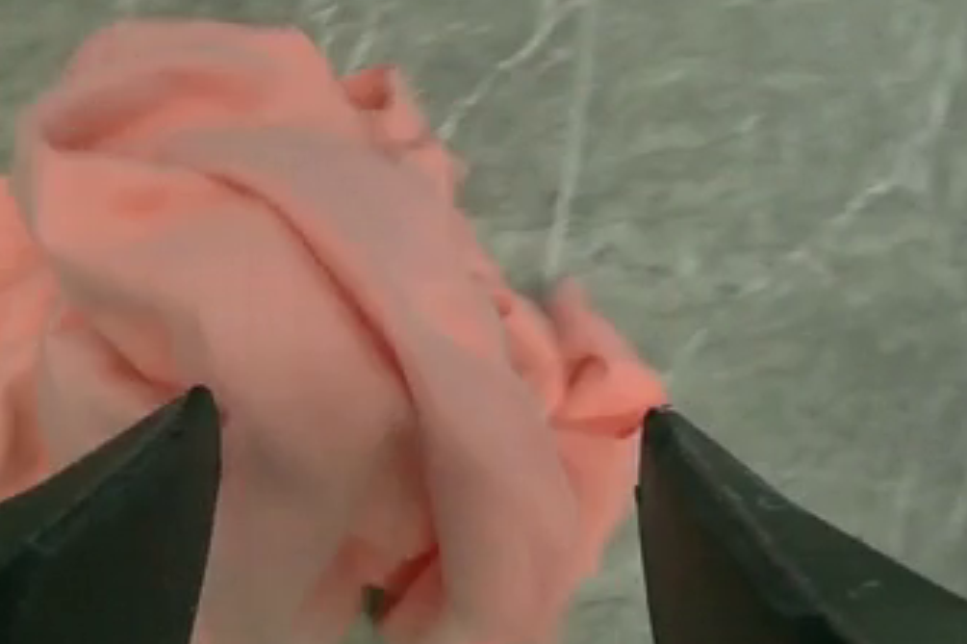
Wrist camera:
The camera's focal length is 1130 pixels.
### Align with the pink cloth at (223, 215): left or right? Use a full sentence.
To line up with the pink cloth at (223, 215), the gripper must shift left.

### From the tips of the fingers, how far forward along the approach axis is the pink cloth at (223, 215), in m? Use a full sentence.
Along where the gripper points, the separation between its tips and the pink cloth at (223, 215) is 0.114 m.

